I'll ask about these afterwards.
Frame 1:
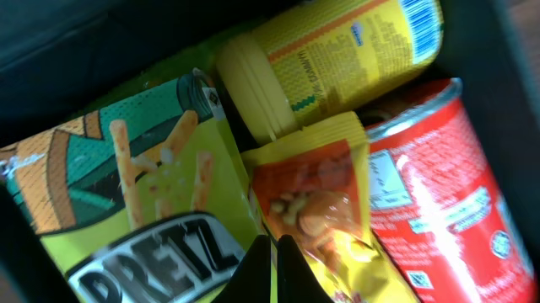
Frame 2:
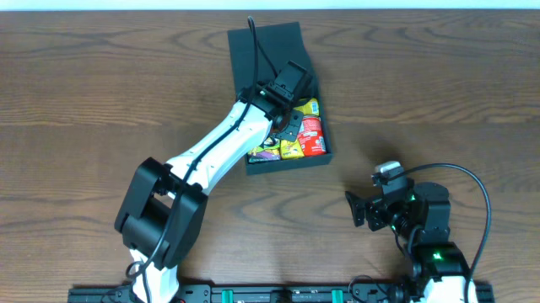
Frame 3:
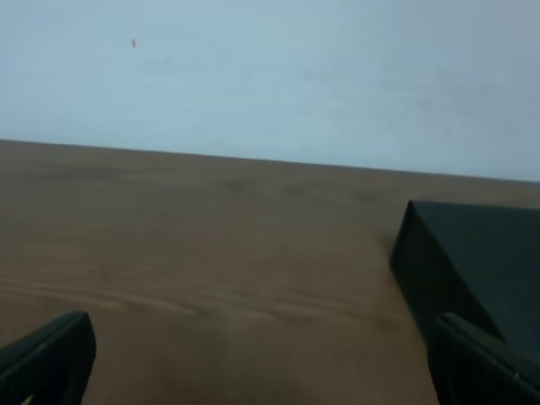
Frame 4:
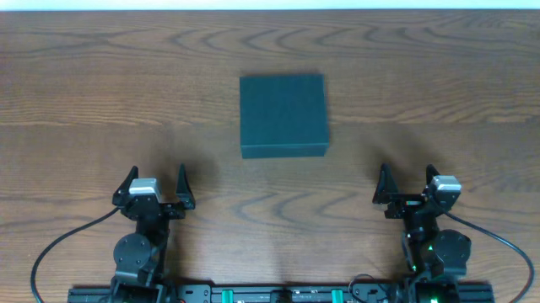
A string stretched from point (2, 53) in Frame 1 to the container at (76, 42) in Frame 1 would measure 20mm.
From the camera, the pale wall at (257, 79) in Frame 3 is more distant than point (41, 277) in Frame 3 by 229mm.
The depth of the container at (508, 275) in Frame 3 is 271mm.
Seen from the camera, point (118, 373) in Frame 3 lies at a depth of 264mm.
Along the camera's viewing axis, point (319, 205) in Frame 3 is 504mm out.
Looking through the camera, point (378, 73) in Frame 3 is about 563mm away.
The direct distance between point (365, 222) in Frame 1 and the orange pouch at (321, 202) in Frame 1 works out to 20mm.
